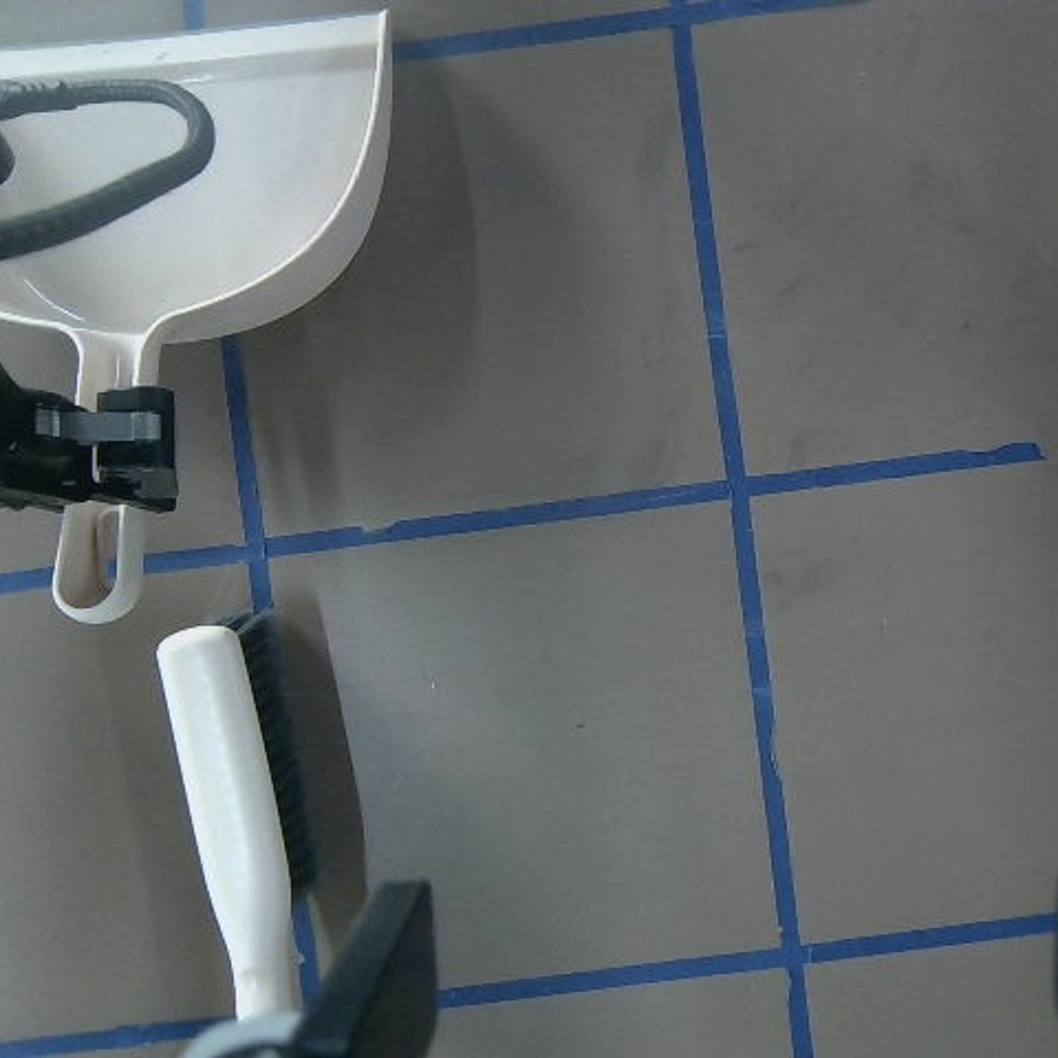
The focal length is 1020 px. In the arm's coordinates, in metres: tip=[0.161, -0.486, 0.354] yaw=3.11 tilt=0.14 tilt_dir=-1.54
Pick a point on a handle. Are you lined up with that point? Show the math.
Handle: at (221, 750)
Going straight down, the gripper lands at: (697, 675)
Gap right in the picture ≈ -0.216 m
Gap up in the picture ≈ -0.026 m
Picture right, in the arm's axes = (cos(yaw), sin(yaw)) = (cos(3.11), sin(3.11)) = (-1.000, 0.032)
Picture up, in the arm's axes = (-sin(yaw), cos(yaw)) = (-0.032, -1.000)
Move = gap right * picture right + gap up * picture up = -0.216 * (-1.000, 0.032) + (-0.026) * (-0.032, -1.000) = (0.217, 0.019) m
New position = tip + move = (0.161, -0.486) + (0.217, 0.019) = (0.378, -0.467) m
Length of the move = sqrt(0.217^2 + 0.019^2) = 0.218 m
Lined up (within 0.02 m)? 0.218 >= 0.02, so no
